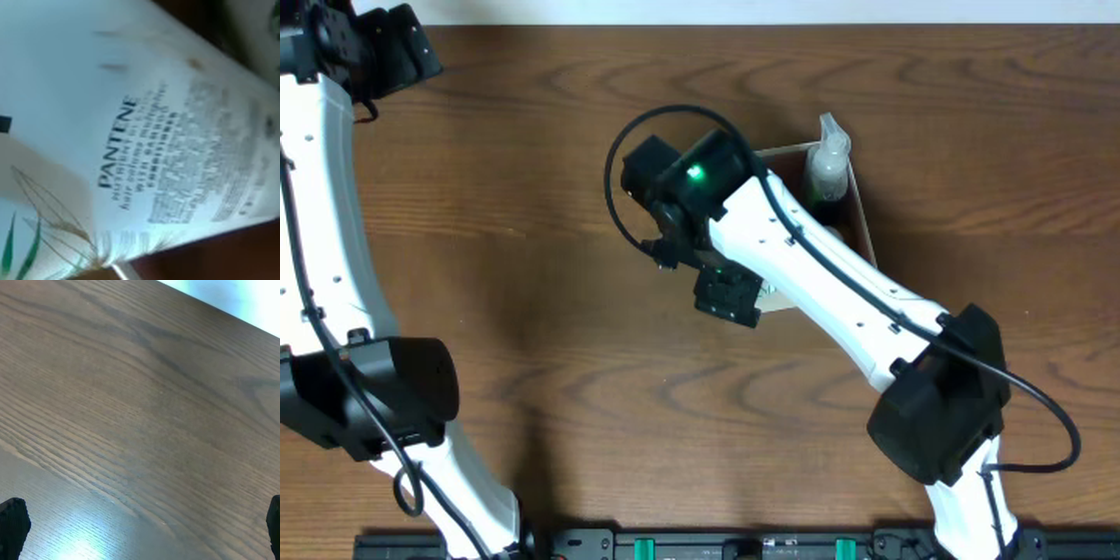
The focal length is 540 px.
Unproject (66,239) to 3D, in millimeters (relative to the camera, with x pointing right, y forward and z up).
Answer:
(-16, 115, -21)

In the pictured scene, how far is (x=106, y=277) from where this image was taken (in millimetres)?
332

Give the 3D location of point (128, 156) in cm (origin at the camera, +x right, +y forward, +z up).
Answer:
(-0.3, 12.1, -0.4)

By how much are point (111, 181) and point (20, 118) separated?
0.100 feet

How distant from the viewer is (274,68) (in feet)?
0.725

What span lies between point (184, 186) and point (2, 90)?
0.202 ft

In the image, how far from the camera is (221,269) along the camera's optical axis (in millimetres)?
252

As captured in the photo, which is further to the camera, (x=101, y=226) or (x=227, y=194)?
(x=227, y=194)

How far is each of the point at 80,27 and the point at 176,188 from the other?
0.052 meters

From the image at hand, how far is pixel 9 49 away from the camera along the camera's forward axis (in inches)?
3.60

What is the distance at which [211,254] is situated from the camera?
25.7cm

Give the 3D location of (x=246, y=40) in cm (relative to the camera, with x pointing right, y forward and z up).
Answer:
(3.8, 21.0, 3.7)

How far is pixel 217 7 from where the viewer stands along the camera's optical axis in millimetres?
206

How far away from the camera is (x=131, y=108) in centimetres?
11.8

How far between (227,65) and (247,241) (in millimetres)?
127

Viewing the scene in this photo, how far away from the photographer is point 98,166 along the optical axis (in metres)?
0.116

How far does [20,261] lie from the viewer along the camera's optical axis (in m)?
0.107

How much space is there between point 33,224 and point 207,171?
0.054m
